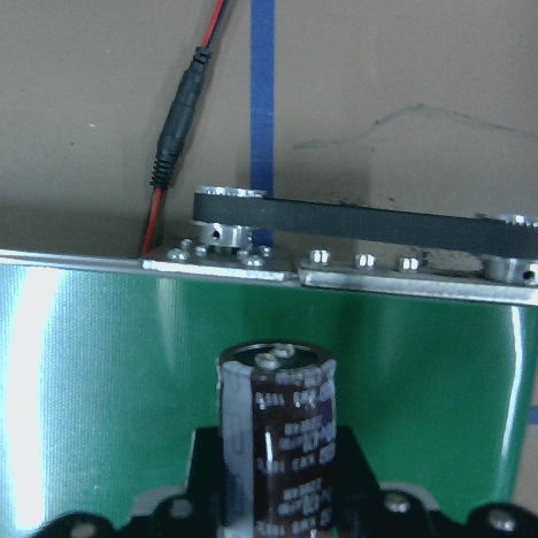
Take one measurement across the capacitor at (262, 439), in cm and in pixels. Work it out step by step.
Real size ≈ 2.7 cm
Opposite edges: (222, 439), (333, 439)
Size in pixels = 333 - 222 = 111 px
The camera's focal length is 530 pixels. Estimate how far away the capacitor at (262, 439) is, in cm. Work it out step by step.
Depth = focal length · real size / size in pixels = 530 · 2.7 / 111 = 12.9 cm
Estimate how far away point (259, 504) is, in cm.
12.6
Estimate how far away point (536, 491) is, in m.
0.242
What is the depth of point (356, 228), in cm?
18.2
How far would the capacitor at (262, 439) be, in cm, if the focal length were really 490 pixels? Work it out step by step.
Depth = focal length · real size / size in pixels = 490 · 2.7 / 111 = 11.9 cm
